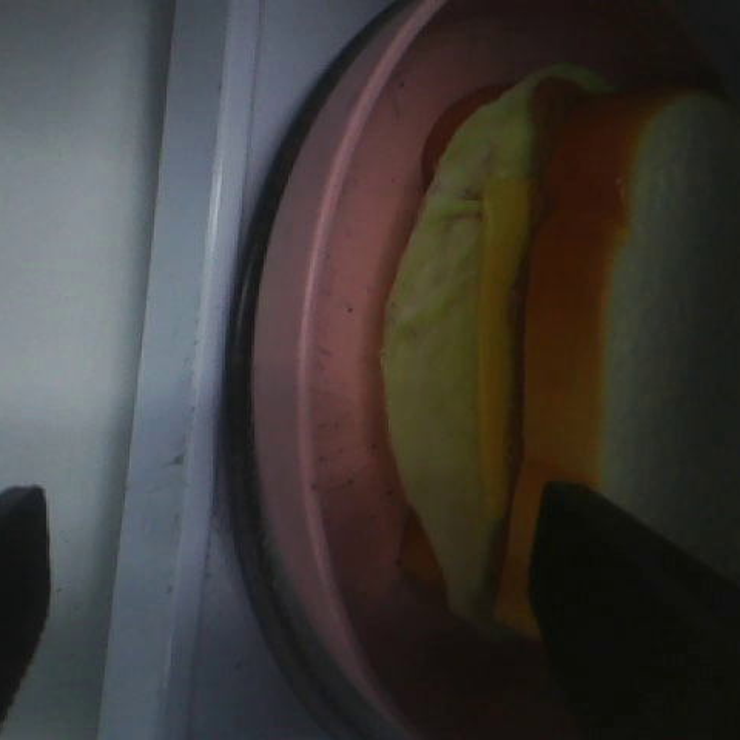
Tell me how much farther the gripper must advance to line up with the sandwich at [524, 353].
7.2 cm

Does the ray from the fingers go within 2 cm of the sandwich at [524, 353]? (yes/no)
No

